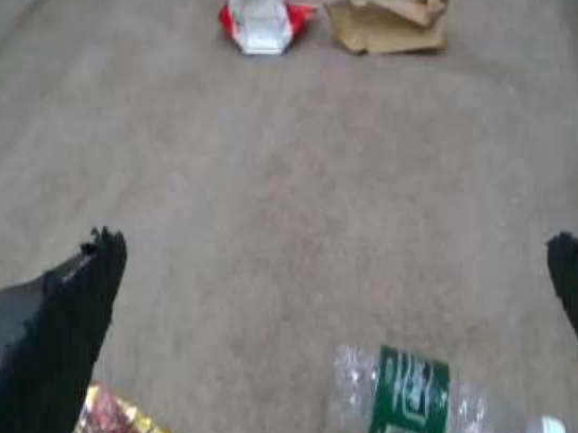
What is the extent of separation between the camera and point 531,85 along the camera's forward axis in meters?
0.690

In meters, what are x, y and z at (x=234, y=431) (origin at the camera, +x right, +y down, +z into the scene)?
(-0.047, 0.141, 0.443)

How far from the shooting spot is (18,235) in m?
0.634

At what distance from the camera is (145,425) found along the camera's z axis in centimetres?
45.0

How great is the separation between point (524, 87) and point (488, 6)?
0.602 ft

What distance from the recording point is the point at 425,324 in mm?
485

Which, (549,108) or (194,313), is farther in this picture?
(549,108)

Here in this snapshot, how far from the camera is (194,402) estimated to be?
1.520ft

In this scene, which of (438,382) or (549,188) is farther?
(549,188)

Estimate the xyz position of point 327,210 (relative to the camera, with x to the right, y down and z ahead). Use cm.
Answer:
(4.5, -0.4, 59.4)

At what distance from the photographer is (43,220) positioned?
25.40 inches

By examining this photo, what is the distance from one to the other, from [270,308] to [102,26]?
63.0cm

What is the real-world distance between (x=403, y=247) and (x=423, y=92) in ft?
0.757

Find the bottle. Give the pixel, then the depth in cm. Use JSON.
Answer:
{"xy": [438, 406], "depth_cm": 36.9}

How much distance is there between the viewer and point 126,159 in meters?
0.701

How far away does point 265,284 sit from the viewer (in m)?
0.538

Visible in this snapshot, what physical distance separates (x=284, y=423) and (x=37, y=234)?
1.229ft
